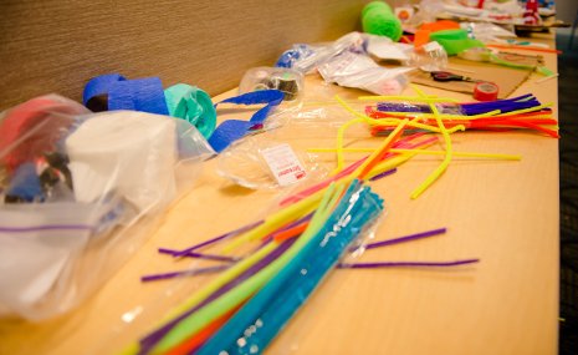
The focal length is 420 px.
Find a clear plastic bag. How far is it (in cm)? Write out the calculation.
Location: (266, 163)
Edges: (218, 160), (327, 172)
Size in pixels = sqrt((327 - 218)**2 + (172 - 160)**2) = 110 px
True size ~ 13.0 cm
Depth = focal length * true size / size in pixels = 420 * 13.0 / 110 = 49.6 cm
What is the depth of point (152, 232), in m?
0.414
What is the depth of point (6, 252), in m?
0.335
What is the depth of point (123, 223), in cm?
39.5
